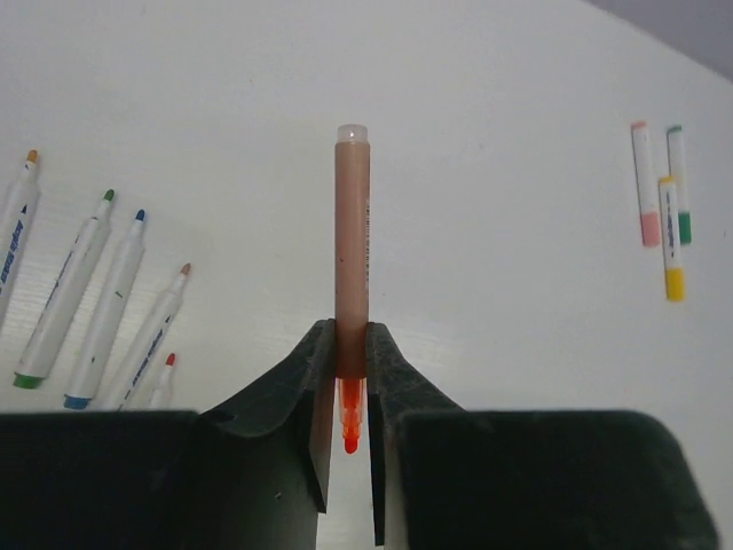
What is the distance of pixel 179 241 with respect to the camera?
0.265 meters

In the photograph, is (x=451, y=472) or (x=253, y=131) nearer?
(x=451, y=472)

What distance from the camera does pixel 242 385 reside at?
26.7 cm

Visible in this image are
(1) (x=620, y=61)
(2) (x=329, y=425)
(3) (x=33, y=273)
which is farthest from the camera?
(1) (x=620, y=61)

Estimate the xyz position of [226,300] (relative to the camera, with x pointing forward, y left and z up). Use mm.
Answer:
(270, 87, -12)

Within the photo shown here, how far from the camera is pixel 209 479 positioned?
43mm

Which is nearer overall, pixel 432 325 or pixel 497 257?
pixel 432 325

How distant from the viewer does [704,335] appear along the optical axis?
0.430 meters

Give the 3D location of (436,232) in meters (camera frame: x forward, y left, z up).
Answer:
(0.333, -0.050, 0.037)

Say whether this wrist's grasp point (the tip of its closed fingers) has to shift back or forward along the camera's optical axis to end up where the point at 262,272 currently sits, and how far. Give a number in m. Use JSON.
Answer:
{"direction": "forward", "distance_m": 0.131}

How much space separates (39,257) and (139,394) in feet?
0.296

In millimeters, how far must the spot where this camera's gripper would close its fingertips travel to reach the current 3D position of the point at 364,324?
5

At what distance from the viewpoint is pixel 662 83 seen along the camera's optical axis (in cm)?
46.0

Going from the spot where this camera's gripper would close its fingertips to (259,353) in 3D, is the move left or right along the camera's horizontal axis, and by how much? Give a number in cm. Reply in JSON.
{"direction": "left", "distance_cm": 6.1}

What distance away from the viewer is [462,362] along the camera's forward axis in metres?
0.325

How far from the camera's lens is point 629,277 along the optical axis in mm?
402

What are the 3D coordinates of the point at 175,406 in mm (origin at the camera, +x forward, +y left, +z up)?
(252, 110, -70)

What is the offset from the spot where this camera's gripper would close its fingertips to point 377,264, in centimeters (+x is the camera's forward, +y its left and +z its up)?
(16.2, -1.1, 2.8)

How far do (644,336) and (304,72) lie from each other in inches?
14.24

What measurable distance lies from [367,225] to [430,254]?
183 mm

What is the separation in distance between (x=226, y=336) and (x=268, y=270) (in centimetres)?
4.8

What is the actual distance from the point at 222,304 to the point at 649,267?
38.0cm

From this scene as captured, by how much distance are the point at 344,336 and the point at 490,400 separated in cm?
21.7

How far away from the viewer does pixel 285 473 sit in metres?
0.062

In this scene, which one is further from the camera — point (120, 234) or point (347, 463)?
point (347, 463)

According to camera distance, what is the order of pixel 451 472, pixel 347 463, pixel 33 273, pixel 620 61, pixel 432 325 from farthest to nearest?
pixel 620 61
pixel 432 325
pixel 347 463
pixel 33 273
pixel 451 472

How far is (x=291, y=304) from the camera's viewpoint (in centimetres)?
28.5
